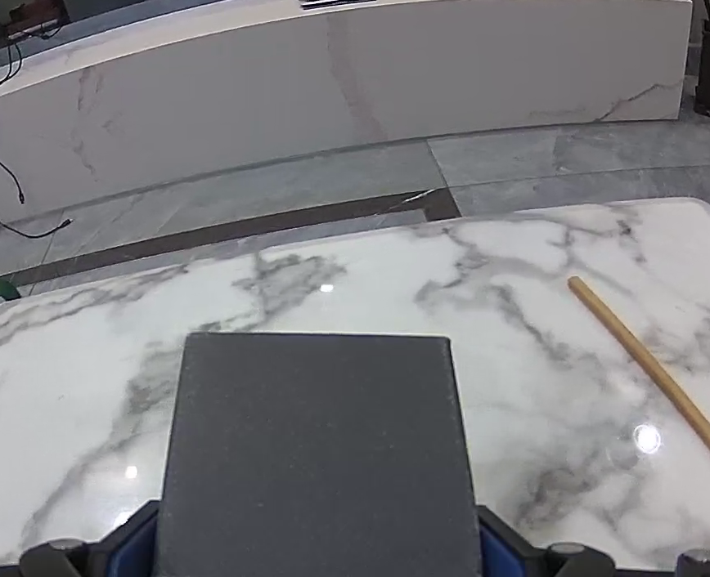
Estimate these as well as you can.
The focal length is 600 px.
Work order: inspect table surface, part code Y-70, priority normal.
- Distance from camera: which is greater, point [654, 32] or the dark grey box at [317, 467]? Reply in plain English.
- It's point [654, 32].
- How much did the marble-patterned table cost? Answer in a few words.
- Can't tell from the photo.
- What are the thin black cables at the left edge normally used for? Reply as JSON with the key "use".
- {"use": "carrying power or data between devices"}
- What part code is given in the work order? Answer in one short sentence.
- The part code is Y-70.
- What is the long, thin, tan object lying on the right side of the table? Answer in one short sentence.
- It is a stick that looks like wood.
